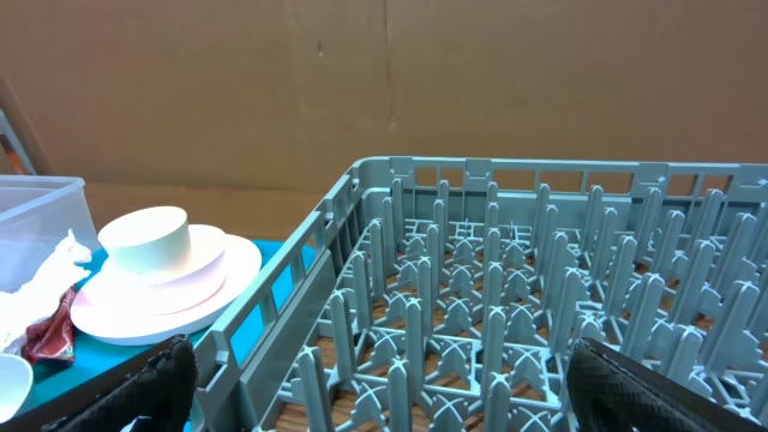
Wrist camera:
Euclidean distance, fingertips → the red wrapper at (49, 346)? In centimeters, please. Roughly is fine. approximately 38 centimeters
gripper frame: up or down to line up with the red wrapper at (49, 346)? down
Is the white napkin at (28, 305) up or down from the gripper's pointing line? down
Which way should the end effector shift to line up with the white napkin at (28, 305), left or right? left
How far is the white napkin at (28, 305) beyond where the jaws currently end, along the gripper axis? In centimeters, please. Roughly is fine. approximately 20 centimeters
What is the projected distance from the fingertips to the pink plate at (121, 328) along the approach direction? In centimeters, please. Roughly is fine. approximately 20 centimeters
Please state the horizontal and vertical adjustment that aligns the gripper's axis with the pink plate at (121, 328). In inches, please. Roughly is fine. left 9 inches and down 7 inches
